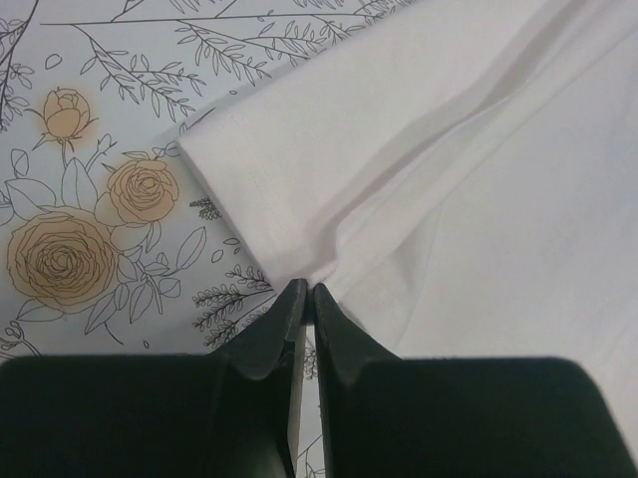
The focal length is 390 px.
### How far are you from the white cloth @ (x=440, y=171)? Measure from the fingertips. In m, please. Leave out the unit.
0.090

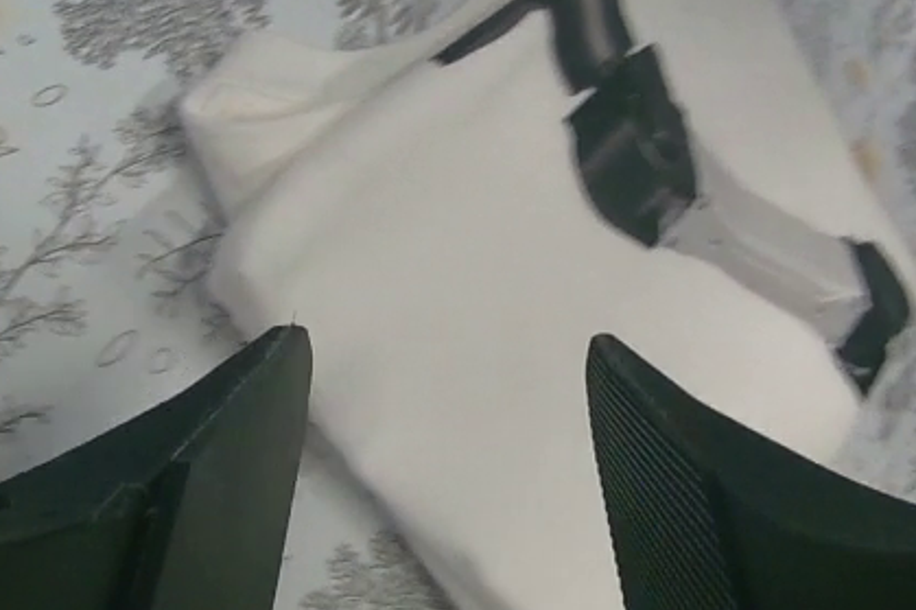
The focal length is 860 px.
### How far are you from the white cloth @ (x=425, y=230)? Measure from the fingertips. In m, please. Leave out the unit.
0.089

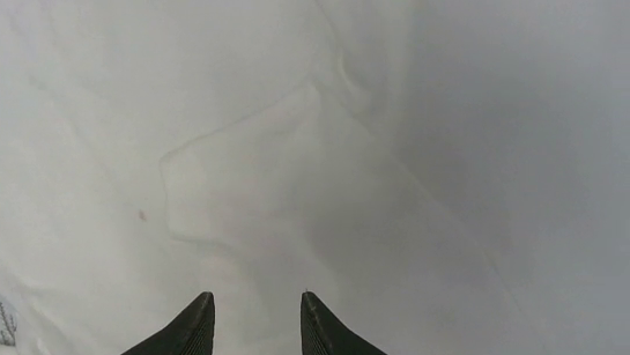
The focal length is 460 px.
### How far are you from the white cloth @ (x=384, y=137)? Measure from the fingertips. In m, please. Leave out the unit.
0.081

